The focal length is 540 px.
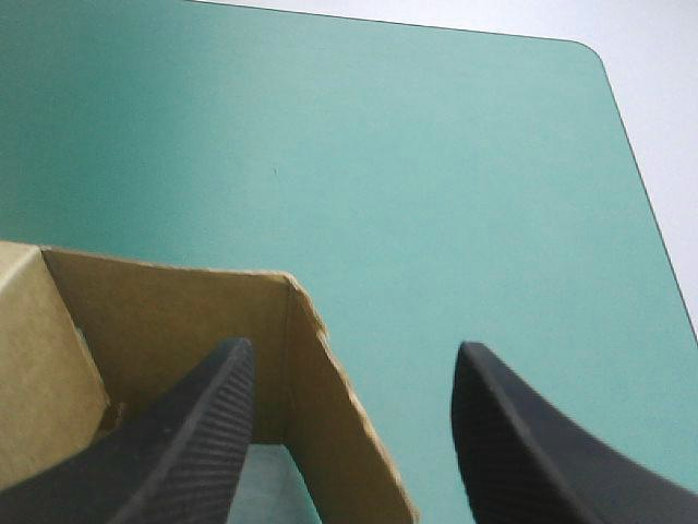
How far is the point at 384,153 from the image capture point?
50.1cm

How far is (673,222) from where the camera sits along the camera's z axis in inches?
19.90

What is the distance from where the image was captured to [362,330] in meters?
0.410

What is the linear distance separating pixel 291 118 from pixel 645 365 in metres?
0.364

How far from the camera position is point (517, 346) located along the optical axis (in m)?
0.422

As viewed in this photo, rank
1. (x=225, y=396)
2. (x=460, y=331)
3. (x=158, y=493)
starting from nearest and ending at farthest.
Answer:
1. (x=158, y=493)
2. (x=225, y=396)
3. (x=460, y=331)

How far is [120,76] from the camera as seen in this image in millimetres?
507

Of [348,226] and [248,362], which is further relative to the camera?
[348,226]

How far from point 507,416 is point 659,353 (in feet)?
1.363

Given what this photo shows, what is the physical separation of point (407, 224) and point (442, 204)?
0.041 meters

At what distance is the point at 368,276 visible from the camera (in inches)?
17.09

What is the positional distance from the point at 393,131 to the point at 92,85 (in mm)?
281

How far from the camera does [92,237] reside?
1.391 ft

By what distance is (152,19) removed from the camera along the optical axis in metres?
0.544

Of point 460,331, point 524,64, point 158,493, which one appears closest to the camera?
point 158,493

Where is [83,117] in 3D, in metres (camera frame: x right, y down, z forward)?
(-0.234, -0.105, 0.481)

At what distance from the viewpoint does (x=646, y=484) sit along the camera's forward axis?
0.228ft

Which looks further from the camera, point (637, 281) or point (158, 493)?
point (637, 281)

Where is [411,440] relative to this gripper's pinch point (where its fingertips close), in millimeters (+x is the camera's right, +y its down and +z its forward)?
(43, 109, 252)

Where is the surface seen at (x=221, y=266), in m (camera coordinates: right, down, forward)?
(-0.099, 0.024, 0.422)

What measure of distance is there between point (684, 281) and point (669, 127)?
7.39 inches

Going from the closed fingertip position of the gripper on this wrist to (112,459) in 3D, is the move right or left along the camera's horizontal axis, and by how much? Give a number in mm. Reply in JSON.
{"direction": "left", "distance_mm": 34}

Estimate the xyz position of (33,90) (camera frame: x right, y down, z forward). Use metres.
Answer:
(-0.283, -0.132, 0.489)

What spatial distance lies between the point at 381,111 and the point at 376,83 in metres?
0.038

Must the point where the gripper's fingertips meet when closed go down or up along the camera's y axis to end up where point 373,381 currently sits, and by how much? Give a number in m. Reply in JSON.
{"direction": "down", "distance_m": 0.073}

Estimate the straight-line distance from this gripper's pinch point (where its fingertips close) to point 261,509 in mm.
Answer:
261

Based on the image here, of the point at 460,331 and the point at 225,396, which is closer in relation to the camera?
the point at 225,396
